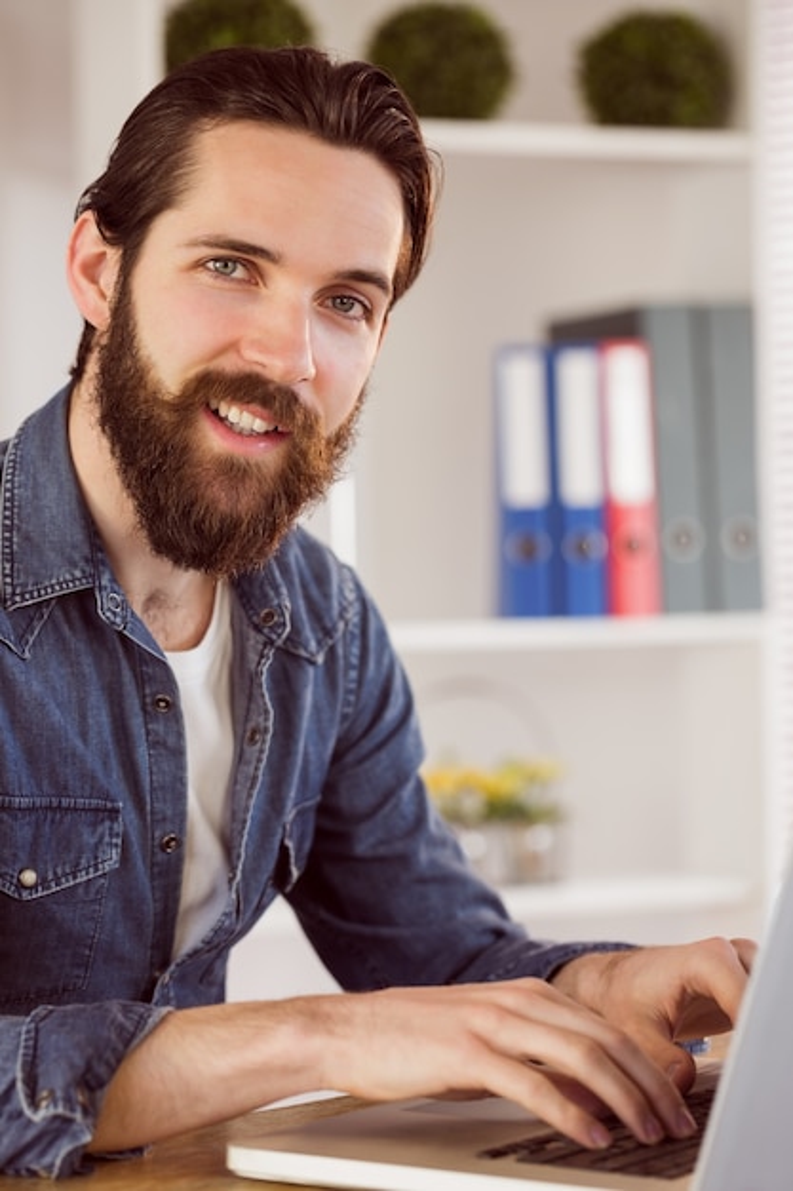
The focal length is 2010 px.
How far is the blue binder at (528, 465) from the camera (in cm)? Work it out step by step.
Opposite edges: (522, 345), (527, 617)
Real span ~ 39.0 cm
Apparent span = sqrt((527 - 522)**2 + (617 - 345)**2) = 272 px
Distance = focal length * real span / apparent span = 2010 * 39.0 / 272 = 288.2 cm
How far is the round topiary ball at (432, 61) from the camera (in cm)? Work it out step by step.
Opposite edges: (367, 58), (512, 58)
Real span ~ 21.0 cm
Apparent span = 512 - 367 = 145 px
Distance = focal length * real span / apparent span = 2010 * 21.0 / 145 = 291.1 cm
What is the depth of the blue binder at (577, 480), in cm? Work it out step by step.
Opposite edges: (575, 345), (584, 616)
Real span ~ 38.8 cm
Apparent span = sqrt((584 - 575)**2 + (616 - 345)**2) = 271 px
Distance = focal length * real span / apparent span = 2010 * 38.8 / 271 = 287.8 cm
